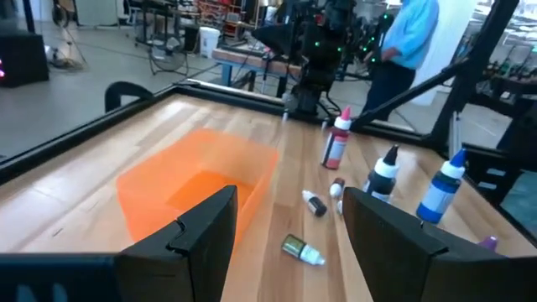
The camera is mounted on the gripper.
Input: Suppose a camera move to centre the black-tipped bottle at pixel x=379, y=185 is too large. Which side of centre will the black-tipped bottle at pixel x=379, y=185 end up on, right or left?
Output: Left.
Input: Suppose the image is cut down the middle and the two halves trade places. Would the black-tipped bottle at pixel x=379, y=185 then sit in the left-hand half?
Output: Yes.
